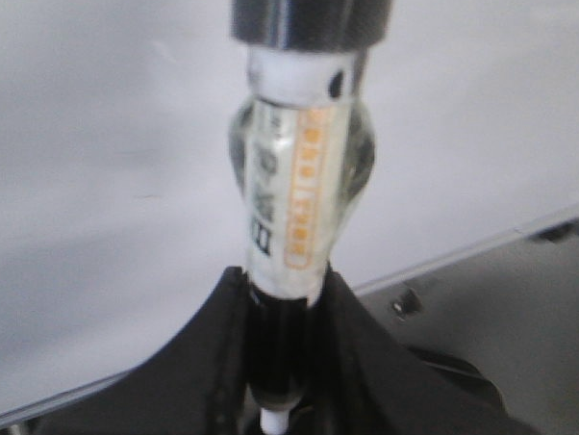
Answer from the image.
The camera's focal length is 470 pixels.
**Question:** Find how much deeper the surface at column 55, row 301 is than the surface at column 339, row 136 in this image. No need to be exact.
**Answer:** 153 millimetres.

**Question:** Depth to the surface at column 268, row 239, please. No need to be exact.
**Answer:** 86 millimetres.

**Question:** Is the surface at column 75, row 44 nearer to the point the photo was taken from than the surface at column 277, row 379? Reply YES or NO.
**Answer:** NO.

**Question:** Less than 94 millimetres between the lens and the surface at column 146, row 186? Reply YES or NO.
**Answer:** NO.

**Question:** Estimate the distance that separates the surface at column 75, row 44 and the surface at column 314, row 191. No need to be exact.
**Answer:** 120 millimetres.

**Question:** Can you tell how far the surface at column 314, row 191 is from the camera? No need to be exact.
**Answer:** 79 millimetres.

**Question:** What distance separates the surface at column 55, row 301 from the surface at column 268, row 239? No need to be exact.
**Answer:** 182 millimetres.

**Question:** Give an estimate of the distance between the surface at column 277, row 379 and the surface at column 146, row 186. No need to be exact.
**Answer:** 123 millimetres.

